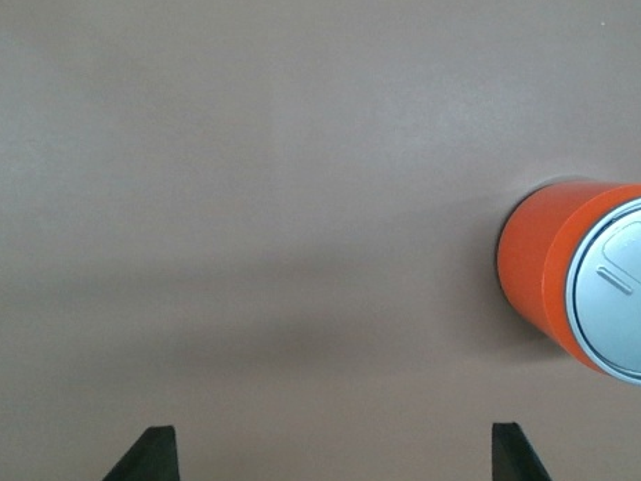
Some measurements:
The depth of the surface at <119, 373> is 68.9 cm.
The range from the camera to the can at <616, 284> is 42.4 cm.
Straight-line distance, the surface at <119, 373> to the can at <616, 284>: 57.7 cm.
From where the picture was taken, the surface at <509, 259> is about 57.9 cm away.
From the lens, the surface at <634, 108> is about 59.3 cm away.
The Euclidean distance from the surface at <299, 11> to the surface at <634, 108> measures 40.9 cm.
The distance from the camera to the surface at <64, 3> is 64.0 cm.
